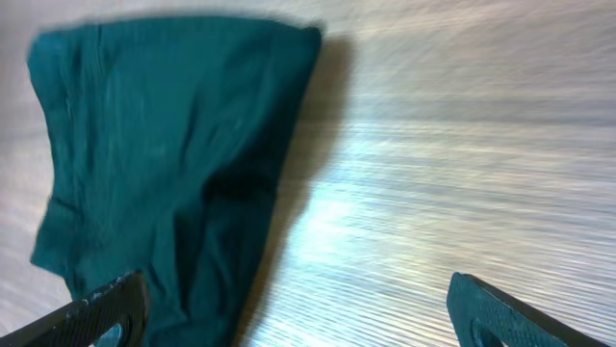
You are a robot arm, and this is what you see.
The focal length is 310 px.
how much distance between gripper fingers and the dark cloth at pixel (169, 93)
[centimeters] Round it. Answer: approx. 17 cm
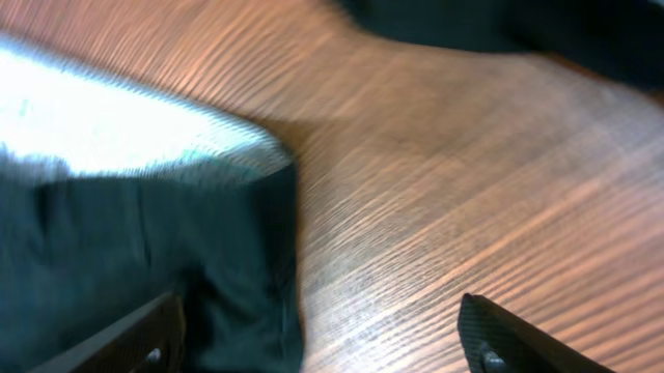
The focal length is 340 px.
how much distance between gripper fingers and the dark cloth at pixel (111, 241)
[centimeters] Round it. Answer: approx. 16 cm
